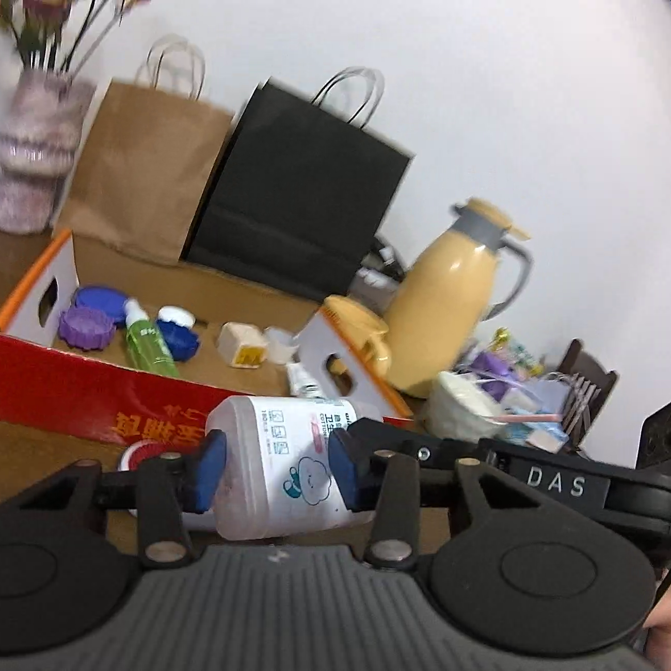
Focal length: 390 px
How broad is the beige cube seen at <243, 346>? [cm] I'd estimate 5.5 cm.
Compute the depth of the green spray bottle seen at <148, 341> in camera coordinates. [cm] 31.3 cm.
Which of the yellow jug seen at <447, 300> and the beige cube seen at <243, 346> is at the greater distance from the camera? The yellow jug, by depth.
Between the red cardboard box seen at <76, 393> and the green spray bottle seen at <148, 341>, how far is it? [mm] Somewhere around 109 mm.
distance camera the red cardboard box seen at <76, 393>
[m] The depth is 0.209 m.
